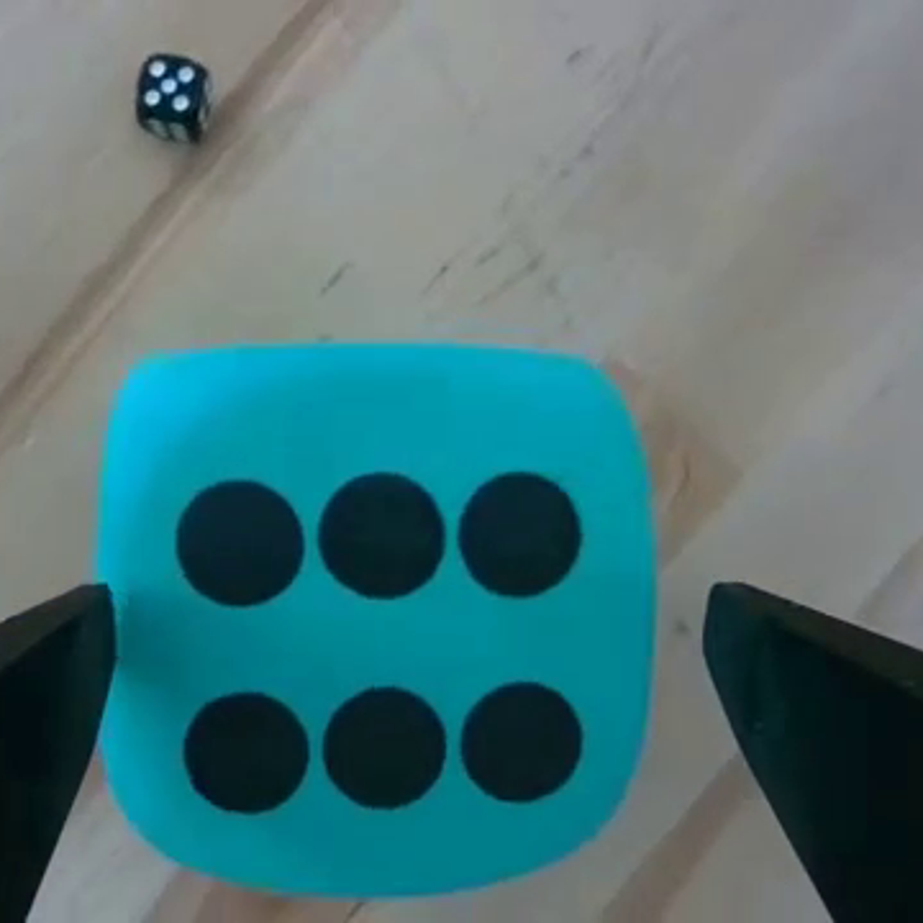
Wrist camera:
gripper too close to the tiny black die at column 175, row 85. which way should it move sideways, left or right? Right.
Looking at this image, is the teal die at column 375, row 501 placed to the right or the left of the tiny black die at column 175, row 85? Right.
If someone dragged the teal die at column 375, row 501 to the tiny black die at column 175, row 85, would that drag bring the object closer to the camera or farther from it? Farther.
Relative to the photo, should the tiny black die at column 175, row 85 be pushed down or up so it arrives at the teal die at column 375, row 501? Down.
